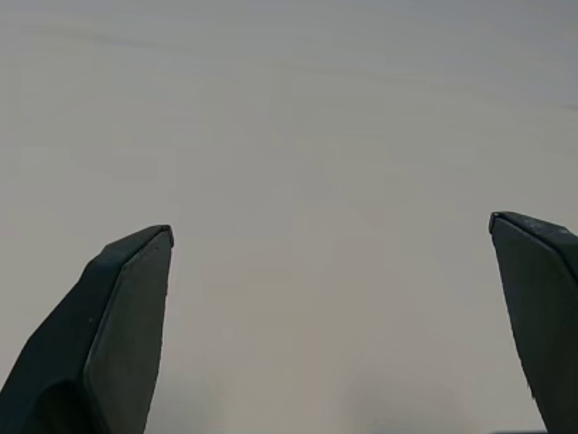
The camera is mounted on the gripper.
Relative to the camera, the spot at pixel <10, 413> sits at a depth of 0.075 metres.
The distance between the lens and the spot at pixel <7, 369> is 0.181 metres.
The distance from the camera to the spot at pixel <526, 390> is 0.209 metres.
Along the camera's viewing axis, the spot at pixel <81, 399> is 0.081 metres out.
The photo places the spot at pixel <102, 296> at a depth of 0.090 metres.
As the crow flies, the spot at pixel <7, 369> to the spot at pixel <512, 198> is 0.263 metres.
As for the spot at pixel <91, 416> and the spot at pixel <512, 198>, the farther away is the spot at pixel <512, 198>.
